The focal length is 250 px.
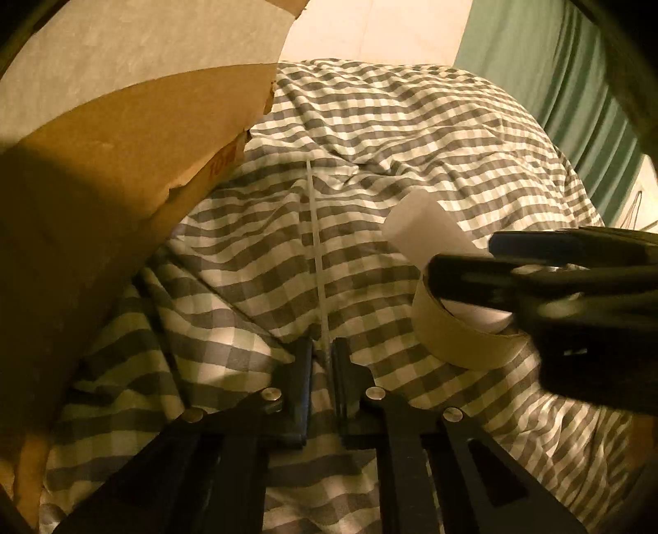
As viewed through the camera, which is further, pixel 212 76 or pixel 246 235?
pixel 246 235

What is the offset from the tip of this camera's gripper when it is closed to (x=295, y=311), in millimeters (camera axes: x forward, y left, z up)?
(-9, 13, 17)

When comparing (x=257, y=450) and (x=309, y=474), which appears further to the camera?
(x=309, y=474)

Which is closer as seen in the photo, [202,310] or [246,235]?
[202,310]

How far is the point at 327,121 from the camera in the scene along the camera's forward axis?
20.7 cm

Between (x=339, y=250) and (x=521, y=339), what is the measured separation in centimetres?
11.7

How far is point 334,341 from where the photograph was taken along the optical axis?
0.361ft

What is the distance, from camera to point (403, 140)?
0.210m

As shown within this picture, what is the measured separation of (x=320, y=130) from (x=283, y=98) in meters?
0.053

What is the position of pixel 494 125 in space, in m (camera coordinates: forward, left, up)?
(0.200, -0.196, 0.171)

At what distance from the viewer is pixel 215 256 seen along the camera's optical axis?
0.379 ft

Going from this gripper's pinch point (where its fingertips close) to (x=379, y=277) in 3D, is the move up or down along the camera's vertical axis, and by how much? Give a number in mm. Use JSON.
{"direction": "up", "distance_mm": 33}

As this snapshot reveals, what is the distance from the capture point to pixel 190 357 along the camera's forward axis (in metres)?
0.087

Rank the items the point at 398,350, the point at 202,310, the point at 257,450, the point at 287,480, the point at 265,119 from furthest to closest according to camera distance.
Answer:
the point at 265,119 → the point at 398,350 → the point at 202,310 → the point at 287,480 → the point at 257,450

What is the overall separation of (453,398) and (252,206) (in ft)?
0.546

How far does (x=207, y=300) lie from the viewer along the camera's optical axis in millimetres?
102

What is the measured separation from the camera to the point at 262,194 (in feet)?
0.569

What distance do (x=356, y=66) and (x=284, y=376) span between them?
0.334 metres

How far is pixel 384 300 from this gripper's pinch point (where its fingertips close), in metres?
0.041

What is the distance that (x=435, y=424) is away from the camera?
62 millimetres

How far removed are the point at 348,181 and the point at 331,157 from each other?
2.6cm

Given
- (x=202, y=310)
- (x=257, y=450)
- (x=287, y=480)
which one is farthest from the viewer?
(x=202, y=310)

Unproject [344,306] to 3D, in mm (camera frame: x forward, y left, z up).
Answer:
(132, -11, -17)

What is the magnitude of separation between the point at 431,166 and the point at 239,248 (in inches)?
6.91

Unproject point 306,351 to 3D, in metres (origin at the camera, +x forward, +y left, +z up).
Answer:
(0.103, 0.007, -0.032)

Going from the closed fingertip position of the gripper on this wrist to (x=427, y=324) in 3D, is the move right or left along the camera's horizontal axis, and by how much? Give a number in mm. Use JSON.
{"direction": "right", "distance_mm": 51}

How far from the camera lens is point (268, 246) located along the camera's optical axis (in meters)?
0.129
